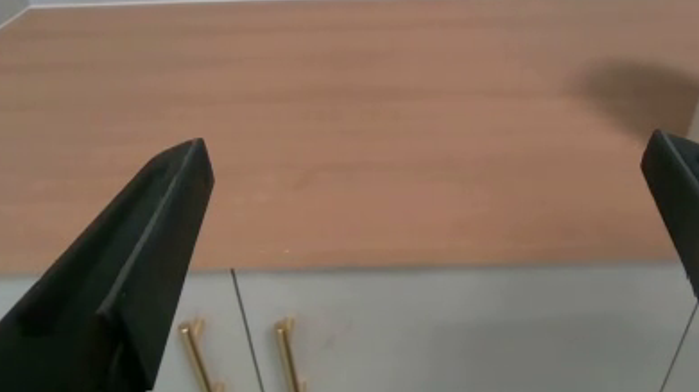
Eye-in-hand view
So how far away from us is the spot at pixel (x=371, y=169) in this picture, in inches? 20.9 inches
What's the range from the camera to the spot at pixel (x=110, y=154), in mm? 579 millimetres
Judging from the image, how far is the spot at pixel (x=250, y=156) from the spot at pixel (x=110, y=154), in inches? 5.4 inches
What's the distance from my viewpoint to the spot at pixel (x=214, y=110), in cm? 64.2 centimetres
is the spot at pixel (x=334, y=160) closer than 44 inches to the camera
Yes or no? yes
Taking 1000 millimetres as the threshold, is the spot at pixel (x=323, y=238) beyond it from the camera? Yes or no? no
